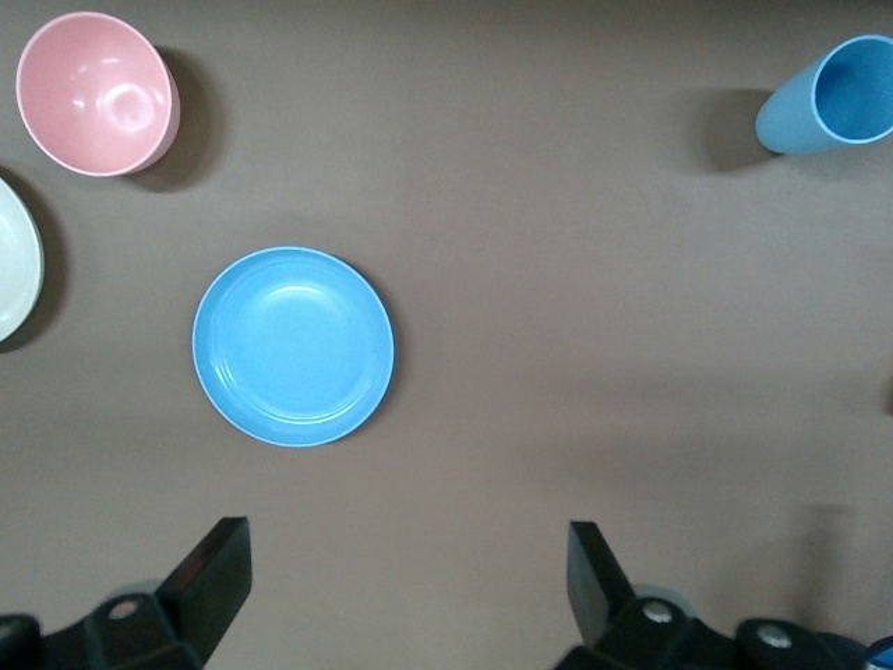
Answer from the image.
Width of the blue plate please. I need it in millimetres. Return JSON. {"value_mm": 201}
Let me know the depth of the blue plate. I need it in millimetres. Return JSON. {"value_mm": 544}
